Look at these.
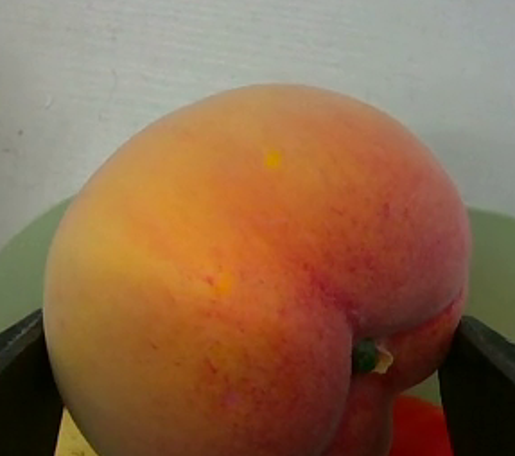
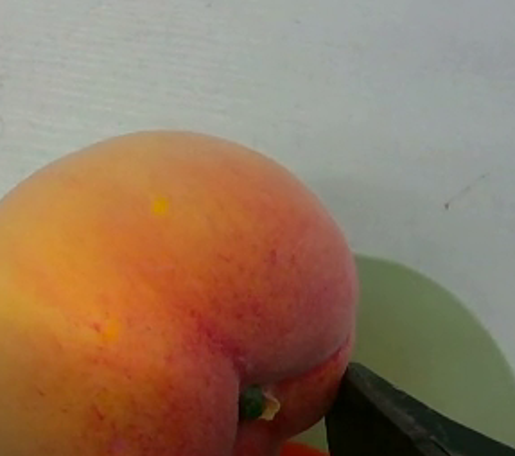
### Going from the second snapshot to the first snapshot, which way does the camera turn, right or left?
left

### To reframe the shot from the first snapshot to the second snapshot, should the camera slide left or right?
right

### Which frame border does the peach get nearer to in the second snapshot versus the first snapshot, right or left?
left

